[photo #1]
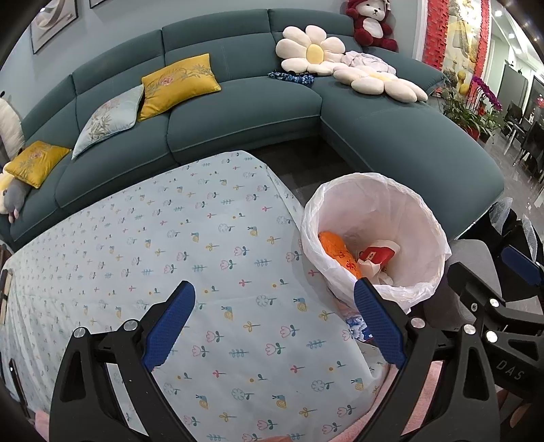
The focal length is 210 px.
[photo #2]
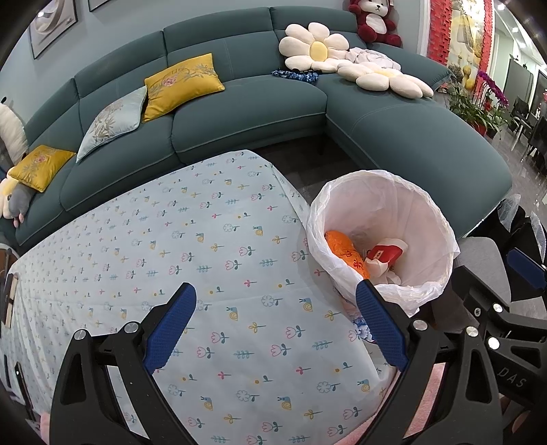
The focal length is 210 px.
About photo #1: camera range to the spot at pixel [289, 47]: 97 centimetres
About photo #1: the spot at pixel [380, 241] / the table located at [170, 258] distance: 43 centimetres
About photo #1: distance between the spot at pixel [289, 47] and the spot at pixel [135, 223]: 130 centimetres
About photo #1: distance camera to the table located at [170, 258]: 31 centimetres
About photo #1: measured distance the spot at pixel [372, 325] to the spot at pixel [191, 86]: 106 centimetres
